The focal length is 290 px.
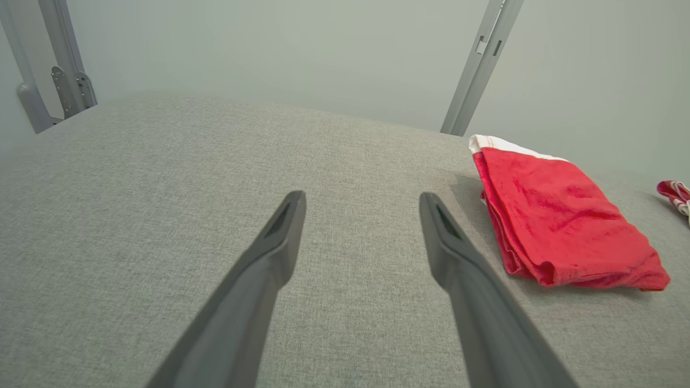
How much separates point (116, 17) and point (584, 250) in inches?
38.78

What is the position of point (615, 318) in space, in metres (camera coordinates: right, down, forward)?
(0.220, 0.102, 0.219)

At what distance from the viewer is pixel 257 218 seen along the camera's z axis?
9.47 inches

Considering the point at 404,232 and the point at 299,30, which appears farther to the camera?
the point at 299,30

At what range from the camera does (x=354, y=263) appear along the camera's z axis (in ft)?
0.727

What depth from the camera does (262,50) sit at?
68.6cm

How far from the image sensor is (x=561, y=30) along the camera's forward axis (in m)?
0.625

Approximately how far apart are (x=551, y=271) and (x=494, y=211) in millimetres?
66

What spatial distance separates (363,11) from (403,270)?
621mm

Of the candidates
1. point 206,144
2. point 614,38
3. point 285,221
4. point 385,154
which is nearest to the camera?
point 285,221

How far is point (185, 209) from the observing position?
9.31 inches

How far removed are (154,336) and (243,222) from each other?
9.7 centimetres

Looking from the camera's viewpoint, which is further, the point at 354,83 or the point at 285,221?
the point at 354,83

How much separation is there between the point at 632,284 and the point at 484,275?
0.884 feet

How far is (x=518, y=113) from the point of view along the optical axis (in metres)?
0.749

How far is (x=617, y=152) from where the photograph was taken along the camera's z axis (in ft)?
2.560

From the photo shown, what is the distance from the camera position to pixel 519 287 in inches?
8.94

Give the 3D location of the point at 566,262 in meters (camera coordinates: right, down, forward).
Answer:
(0.172, 0.053, 0.215)

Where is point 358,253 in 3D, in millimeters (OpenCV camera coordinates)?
(11, 47, 230)

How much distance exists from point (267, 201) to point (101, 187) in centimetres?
14.3

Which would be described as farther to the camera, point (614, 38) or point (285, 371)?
point (614, 38)

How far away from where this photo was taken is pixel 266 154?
12.45 inches

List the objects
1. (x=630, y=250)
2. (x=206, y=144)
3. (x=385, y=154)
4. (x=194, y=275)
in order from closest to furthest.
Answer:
(x=194, y=275) < (x=630, y=250) < (x=206, y=144) < (x=385, y=154)
